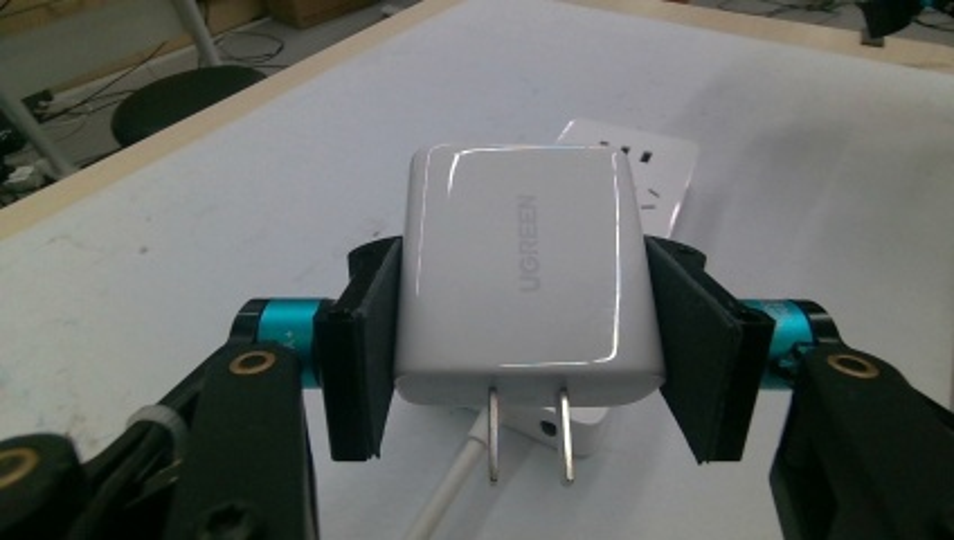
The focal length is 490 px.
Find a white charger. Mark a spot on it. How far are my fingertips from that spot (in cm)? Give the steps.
Where the fingertips would meet: pixel (518, 302), depth ≈ 11.4 cm
White charger: pixel (527, 331), depth ≈ 8.7 cm
Ahead = object depth - fingertip depth = 8.7 - 11.4 = -2.7 cm
Right of the fingertips ≈ -0.1 cm
Down from the fingertips ≈ 0.4 cm
Straight-line distance = √(ahead² + right² + down²) = √((-2.7)² + (-0.1)² + 0.4²) = 2.7 cm
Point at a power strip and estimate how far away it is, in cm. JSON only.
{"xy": [664, 156], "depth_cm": 30.5}
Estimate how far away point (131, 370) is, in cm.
24.8
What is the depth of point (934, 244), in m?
0.284
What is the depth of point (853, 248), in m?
0.284
